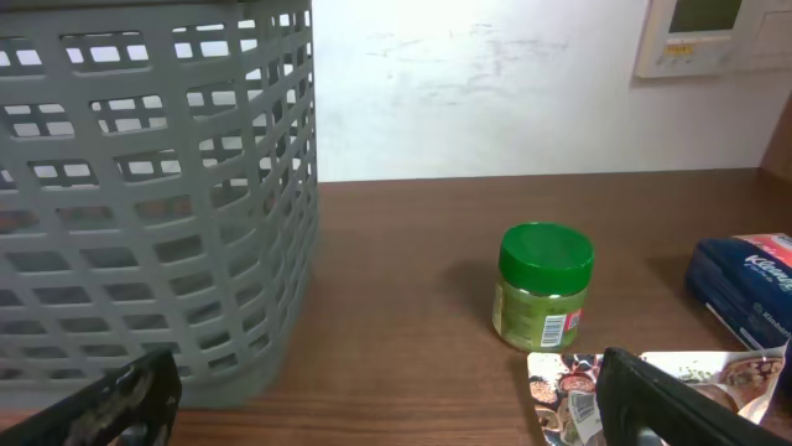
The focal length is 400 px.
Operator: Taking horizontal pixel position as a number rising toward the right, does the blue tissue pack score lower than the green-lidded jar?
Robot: No
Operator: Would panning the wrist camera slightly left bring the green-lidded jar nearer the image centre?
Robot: No
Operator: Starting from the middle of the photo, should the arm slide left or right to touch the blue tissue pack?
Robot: Right
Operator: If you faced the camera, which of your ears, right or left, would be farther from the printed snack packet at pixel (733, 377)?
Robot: Right
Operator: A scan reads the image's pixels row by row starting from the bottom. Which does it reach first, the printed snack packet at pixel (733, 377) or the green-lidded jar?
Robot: The printed snack packet
